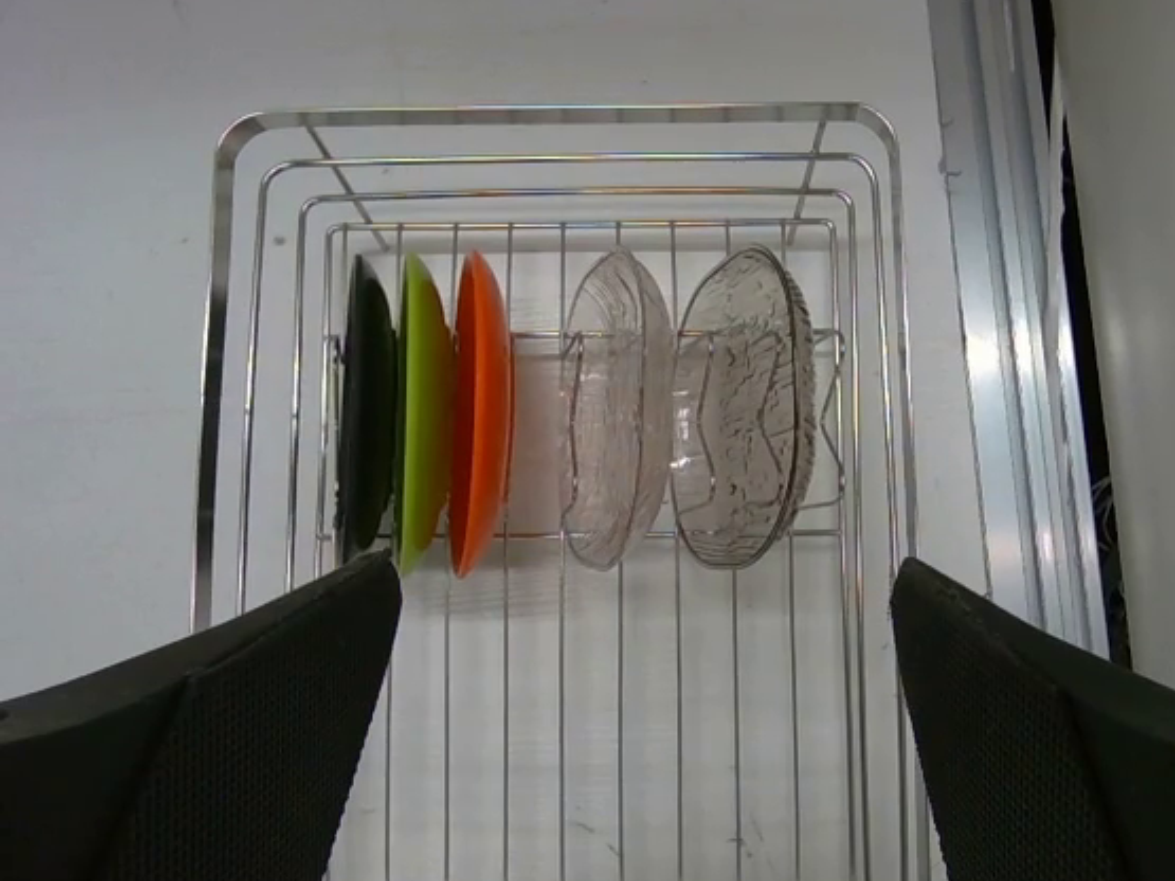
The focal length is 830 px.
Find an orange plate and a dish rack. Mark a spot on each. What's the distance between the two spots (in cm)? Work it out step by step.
Orange plate: at (481, 424), depth ≈ 32.0 cm
Dish rack: at (642, 767), depth ≈ 44.6 cm
Offset across the image ≈ 18.4 cm
Depth offset = 44.6 - 32.0 = 12.6 cm
Total distance = √(offset across the image² + depth offset²) = √(18.4² + 12.6²) = 22.3 cm
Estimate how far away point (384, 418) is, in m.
0.334
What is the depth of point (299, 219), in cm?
47.4
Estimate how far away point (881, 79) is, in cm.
48.2
